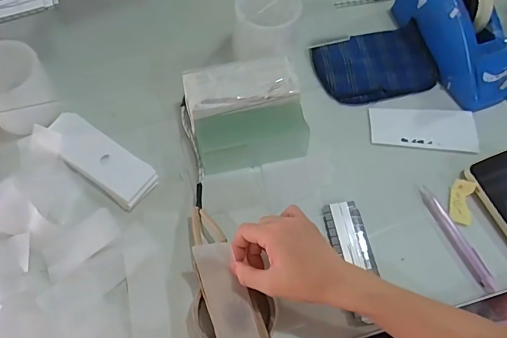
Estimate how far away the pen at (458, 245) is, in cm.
49.2
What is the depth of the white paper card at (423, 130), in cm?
55.3
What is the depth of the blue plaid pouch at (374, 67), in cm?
59.4
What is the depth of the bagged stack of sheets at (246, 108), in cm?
52.6
